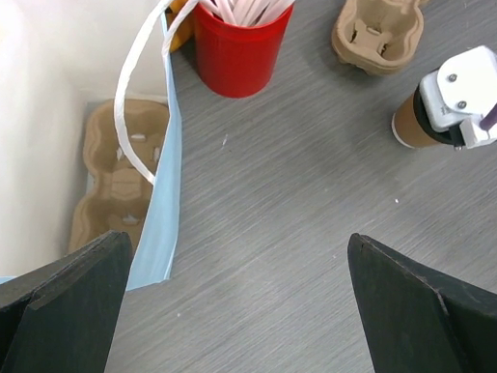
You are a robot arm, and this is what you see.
What's the approach-axis offset to the red cup seen at (236,55) from the fingertips?
Answer:
It's 0.294 meters.
